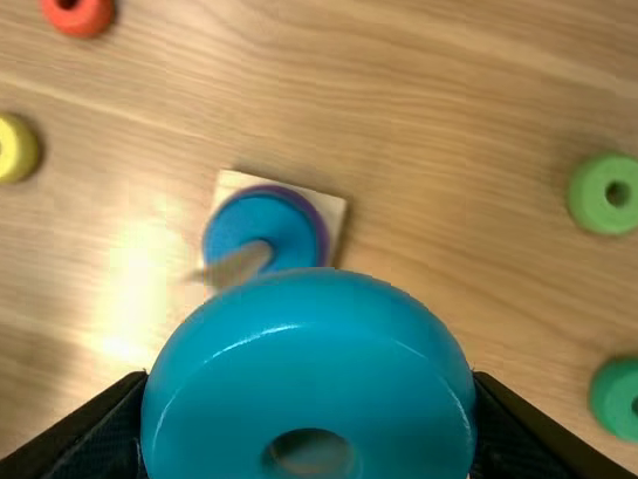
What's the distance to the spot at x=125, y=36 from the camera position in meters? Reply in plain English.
Approximately 0.303 metres.
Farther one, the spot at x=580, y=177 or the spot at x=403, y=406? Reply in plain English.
The spot at x=580, y=177 is further.
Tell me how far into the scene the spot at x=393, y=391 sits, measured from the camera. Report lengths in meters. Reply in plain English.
Its depth is about 0.076 metres.
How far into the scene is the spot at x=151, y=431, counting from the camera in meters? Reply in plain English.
I'd say 0.076 metres.
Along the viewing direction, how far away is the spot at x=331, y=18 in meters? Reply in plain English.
Looks like 0.302 metres.
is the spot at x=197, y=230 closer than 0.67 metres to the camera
Yes.
